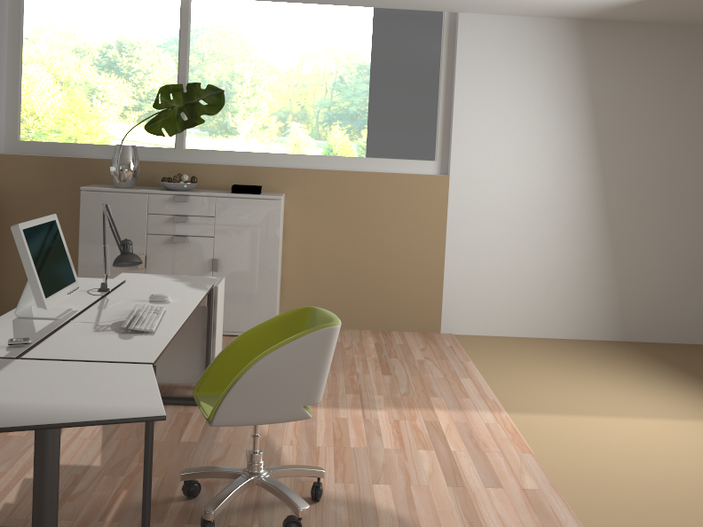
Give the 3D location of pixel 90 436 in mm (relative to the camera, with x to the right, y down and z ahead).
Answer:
(-1311, 858, 4039)

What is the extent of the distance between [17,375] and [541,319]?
471cm

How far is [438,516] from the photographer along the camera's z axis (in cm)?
338

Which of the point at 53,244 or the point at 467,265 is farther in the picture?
the point at 467,265

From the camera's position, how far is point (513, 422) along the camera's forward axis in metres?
4.54

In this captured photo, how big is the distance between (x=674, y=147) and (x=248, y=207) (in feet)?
11.5

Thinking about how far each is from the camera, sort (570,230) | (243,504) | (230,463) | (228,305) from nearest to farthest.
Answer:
1. (243,504)
2. (230,463)
3. (228,305)
4. (570,230)

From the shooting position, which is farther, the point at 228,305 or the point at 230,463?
the point at 228,305

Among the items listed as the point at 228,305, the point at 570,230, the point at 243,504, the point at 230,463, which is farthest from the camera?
the point at 570,230

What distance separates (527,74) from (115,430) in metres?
4.13

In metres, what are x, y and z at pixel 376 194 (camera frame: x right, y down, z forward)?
(0.21, -0.56, 6.34)

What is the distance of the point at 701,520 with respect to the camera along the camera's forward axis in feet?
11.4

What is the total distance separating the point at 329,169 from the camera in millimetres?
6384

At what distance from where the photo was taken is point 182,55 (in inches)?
244

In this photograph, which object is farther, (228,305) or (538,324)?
(538,324)

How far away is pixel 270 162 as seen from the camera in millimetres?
6357

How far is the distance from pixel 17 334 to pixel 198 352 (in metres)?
1.44

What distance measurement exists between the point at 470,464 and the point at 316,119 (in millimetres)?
3346

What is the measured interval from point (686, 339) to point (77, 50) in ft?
18.2

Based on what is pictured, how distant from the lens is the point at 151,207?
592cm

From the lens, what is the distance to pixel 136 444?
3970 millimetres

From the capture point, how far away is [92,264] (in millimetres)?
5970

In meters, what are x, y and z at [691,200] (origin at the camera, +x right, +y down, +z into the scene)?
(2.81, -0.52, 6.44)
